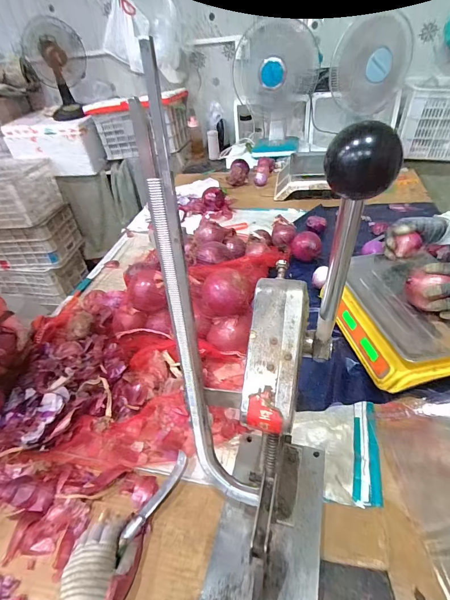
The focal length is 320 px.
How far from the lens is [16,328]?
61.3 cm

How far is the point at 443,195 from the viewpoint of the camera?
1511 millimetres

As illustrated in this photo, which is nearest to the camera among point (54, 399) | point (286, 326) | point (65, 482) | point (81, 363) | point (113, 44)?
point (286, 326)

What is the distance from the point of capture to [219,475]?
0.41m

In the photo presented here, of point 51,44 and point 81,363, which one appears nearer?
point 81,363

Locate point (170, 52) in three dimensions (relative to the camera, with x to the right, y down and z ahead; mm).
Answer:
(-237, -1079, 1396)

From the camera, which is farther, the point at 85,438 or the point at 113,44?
the point at 113,44

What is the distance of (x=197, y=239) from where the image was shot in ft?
3.03

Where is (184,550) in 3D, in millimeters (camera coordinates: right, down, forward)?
(-59, 362, 463)

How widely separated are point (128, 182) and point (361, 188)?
1891mm

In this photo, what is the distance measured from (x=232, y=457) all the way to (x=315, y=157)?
1.22 meters

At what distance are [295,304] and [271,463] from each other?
0.20 m

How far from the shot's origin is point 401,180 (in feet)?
4.05

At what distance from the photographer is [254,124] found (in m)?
1.59

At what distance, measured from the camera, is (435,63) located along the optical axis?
129.3 centimetres

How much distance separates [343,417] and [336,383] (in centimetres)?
7.0

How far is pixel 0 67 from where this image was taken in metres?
1.37

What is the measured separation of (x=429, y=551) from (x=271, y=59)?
148.2cm

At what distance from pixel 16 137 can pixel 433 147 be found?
6.183 feet

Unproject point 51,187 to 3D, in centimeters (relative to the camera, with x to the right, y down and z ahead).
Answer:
(-94.9, -61.8, 175.5)

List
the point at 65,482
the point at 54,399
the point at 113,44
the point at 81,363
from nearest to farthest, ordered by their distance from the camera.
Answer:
the point at 65,482, the point at 54,399, the point at 81,363, the point at 113,44

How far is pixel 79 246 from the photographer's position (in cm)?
226.6
